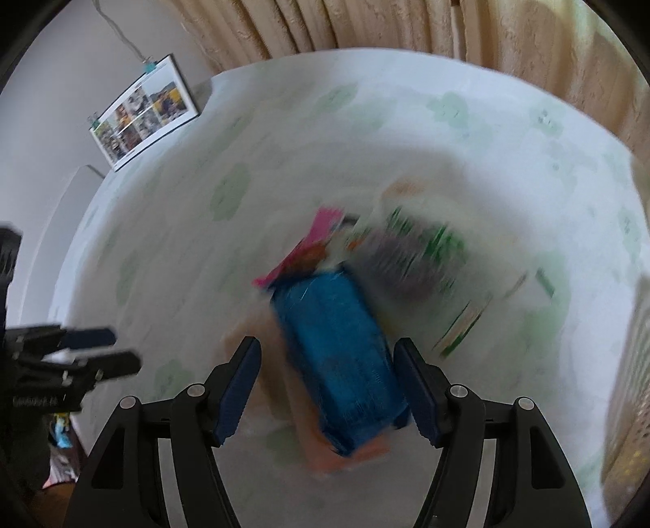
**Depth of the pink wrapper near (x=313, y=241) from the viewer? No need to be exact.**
13 cm.

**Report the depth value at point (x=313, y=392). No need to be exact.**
11 cm.

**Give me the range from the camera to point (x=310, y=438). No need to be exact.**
12 cm.

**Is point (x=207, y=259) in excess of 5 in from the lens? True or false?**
True.

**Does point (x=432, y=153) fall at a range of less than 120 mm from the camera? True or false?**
False.

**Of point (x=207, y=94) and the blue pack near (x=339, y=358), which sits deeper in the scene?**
Point (x=207, y=94).

